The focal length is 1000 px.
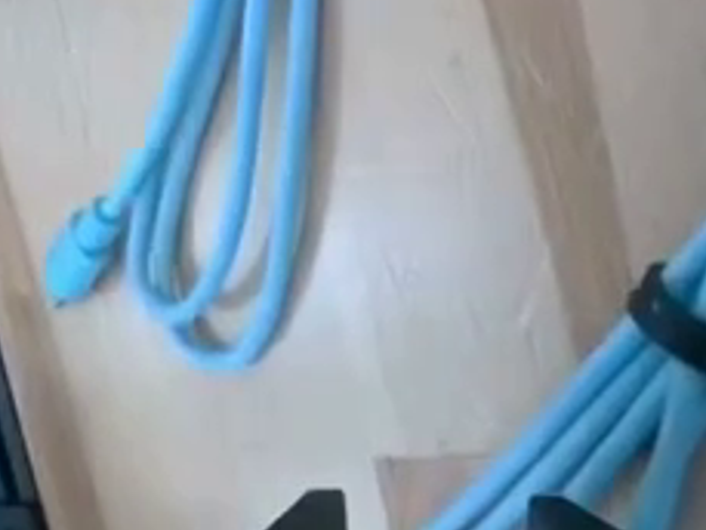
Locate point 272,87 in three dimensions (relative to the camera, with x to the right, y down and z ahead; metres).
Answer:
(-0.010, -0.021, 0.125)

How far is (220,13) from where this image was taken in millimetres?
126

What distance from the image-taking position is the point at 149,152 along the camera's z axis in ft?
0.458

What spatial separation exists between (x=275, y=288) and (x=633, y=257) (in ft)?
0.170

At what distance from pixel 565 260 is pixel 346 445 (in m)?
0.044

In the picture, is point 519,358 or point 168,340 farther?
point 168,340

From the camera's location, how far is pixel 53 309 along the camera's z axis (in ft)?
0.585

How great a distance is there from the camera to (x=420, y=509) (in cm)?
12.1

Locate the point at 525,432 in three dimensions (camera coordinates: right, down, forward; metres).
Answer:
(0.018, 0.018, 0.105)

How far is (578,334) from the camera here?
0.100m

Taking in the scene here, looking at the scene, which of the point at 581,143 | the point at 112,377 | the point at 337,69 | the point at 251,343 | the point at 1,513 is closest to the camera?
the point at 581,143

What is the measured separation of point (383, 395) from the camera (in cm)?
12.2

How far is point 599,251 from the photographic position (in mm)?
97

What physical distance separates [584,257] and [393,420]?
0.118ft

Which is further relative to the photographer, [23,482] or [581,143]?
[23,482]

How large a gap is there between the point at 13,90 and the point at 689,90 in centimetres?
12.1

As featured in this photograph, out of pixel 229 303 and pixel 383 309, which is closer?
pixel 383 309

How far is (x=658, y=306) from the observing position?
8.5cm

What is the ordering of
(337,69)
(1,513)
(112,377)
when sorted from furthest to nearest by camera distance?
(1,513) → (112,377) → (337,69)

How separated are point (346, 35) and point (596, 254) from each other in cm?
3.9

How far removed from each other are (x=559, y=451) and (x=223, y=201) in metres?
0.057

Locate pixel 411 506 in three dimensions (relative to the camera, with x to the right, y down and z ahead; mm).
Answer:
(7, 30, 123)

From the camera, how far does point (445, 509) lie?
0.116m
